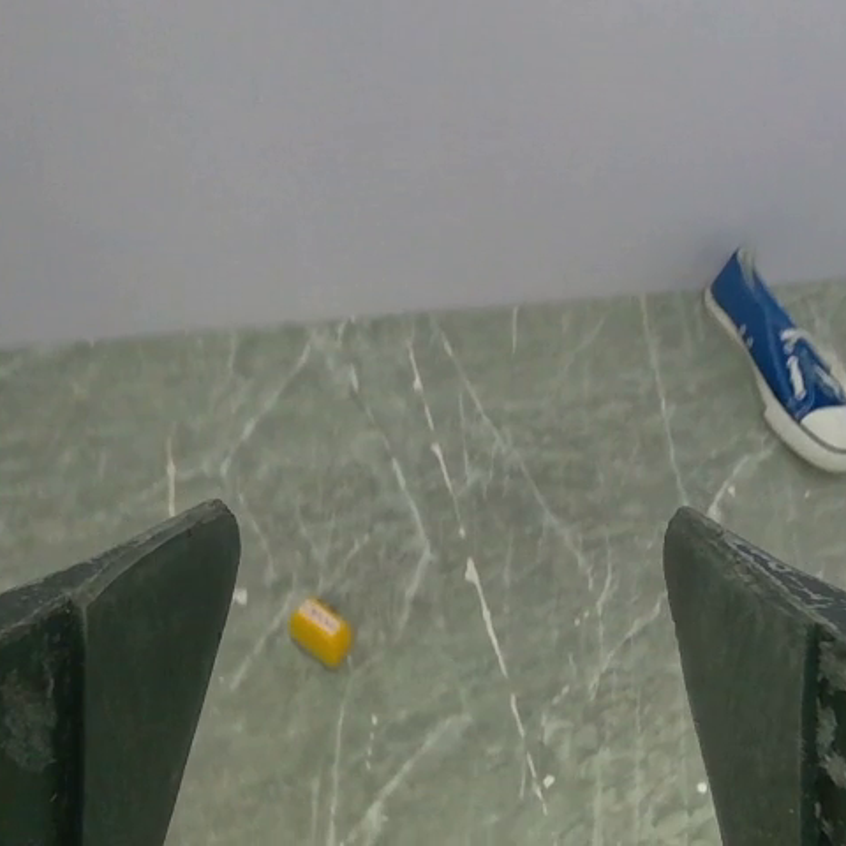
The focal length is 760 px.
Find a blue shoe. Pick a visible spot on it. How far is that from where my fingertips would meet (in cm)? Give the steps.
Where the fingertips would meet: at (448, 517), depth ≈ 14.9 cm
Blue shoe: at (809, 415), depth ≈ 72.1 cm
Ahead = object depth - fingertip depth = 72.1 - 14.9 = 57.2 cm
Right of the fingertips ≈ 32.0 cm
Down from the fingertips ≈ -2.9 cm
Distance = √(ahead² + right² + down²) = √(57.2² + 32.0² + (-2.9)²) = 65.6 cm
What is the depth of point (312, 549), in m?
0.600
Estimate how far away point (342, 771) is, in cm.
50.9
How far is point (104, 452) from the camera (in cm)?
61.8
